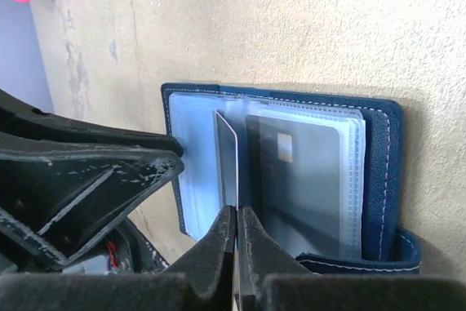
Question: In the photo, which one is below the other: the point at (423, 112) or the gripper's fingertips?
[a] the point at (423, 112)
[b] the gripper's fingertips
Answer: b

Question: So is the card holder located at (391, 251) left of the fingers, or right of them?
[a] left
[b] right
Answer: b

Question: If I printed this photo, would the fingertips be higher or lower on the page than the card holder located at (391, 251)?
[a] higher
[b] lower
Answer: a

